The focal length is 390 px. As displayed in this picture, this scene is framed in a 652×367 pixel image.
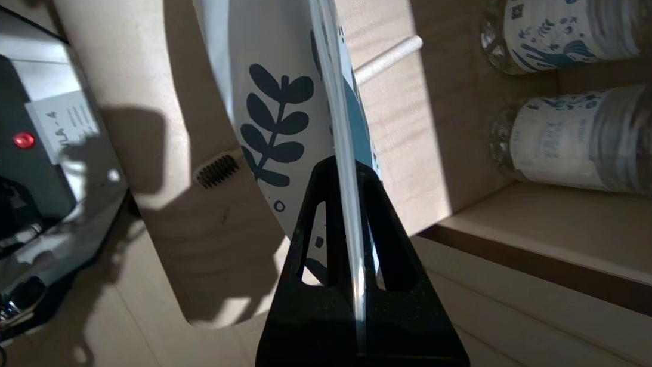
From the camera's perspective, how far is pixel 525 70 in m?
0.296

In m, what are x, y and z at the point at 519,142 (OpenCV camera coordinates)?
(0.144, -0.031, 0.292)

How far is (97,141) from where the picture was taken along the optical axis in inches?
24.62

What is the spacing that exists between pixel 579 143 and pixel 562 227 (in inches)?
2.22

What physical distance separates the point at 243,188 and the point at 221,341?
0.916 m

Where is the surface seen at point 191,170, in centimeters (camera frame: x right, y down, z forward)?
(-7.7, -0.7, 21.7)

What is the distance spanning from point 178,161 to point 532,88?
0.970ft

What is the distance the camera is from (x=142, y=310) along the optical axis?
0.912 metres

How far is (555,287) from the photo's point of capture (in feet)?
0.745

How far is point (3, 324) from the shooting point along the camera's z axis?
0.368 m

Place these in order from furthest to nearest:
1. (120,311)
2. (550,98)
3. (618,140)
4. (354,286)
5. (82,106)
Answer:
(120,311) > (82,106) > (550,98) > (618,140) > (354,286)

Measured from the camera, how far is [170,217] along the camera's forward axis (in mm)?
221

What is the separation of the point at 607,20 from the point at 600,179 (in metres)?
0.098

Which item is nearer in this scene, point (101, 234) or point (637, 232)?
point (637, 232)

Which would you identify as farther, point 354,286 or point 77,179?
point 77,179

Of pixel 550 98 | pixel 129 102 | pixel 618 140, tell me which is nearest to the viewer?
pixel 129 102

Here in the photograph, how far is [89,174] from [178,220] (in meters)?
0.509

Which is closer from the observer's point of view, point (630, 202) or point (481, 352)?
point (630, 202)

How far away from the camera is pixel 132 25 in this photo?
195mm

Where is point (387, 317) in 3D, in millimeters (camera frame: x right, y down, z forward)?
(12, 25, 73)

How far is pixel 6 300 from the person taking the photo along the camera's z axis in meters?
0.393

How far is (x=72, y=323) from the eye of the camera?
0.845 meters

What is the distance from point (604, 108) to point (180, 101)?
0.845 feet
